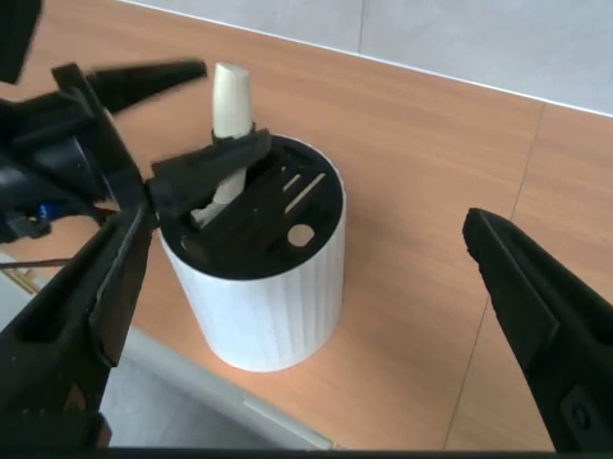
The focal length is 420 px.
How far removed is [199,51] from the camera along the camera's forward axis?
79.7cm

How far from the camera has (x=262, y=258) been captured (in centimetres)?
29.6

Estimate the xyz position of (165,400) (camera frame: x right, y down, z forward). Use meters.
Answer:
(-0.408, 0.496, 1.176)

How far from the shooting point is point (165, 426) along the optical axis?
3.792 feet

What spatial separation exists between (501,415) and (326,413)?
6.35 inches

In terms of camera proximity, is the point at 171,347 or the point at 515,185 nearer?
the point at 171,347

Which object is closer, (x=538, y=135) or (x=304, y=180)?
(x=304, y=180)

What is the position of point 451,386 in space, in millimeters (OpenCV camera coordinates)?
(140, 153, 412)

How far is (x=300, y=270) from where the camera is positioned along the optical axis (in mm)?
298

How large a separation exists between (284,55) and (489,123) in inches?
14.35

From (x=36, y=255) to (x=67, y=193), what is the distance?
0.341m

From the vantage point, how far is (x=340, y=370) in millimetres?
423

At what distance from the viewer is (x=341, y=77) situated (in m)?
0.708

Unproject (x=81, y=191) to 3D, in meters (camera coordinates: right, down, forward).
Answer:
(-0.138, -0.023, 0.246)

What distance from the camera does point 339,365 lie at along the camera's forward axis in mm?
427

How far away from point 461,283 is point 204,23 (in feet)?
2.266

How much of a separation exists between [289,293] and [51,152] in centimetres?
18.3

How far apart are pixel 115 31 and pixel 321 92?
1.666ft

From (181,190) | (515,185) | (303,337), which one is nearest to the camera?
(181,190)

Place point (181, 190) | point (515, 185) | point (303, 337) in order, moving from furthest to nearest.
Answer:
1. point (515, 185)
2. point (303, 337)
3. point (181, 190)

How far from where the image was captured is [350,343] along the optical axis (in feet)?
1.442

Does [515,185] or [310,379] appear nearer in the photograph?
[310,379]

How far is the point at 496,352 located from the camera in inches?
16.97
